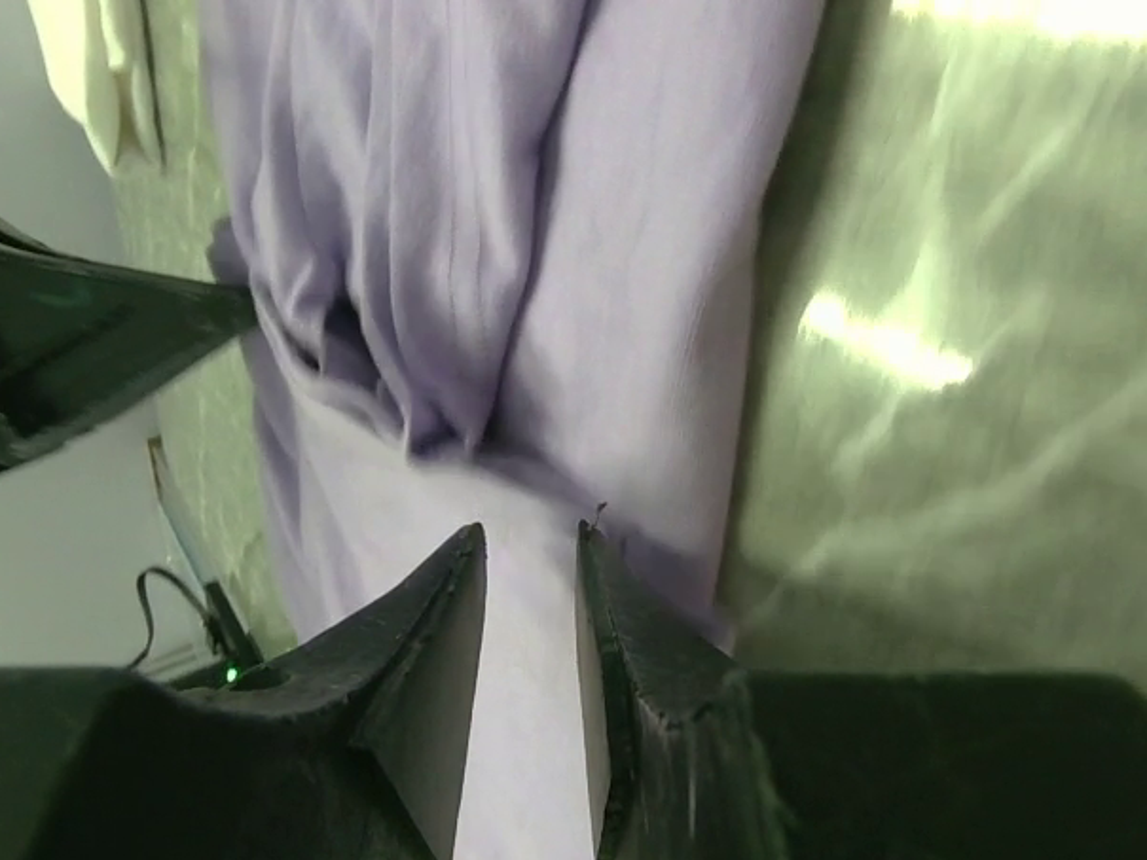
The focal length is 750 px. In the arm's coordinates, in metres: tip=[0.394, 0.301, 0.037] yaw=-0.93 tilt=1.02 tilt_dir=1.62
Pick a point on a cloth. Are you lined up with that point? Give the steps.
Cloth: at (491, 228)
Spot straight below the gripper: (562, 531)
Gap right in the image ≈ -0.019 m
Gap up in the image ≈ 0.059 m
Image right, in the arm's axes = (cos(yaw), sin(yaw)) = (cos(-0.93), sin(-0.93)) = (0.598, -0.802)
Image up, in the arm's axes = (-sin(yaw), cos(yaw)) = (0.802, 0.598)
Move = gap right * image right + gap up * image up = -0.019 * (0.598, -0.802) + 0.059 * (0.802, 0.598) = (0.036, 0.051) m
New position = tip + move = (0.394, 0.301) + (0.036, 0.051) = (0.430, 0.352) m
Length of the move = sqrt(0.036^2 + 0.051^2) = 0.062 m
Lined up (within 0.02 m)? 0.062 >= 0.02, so no
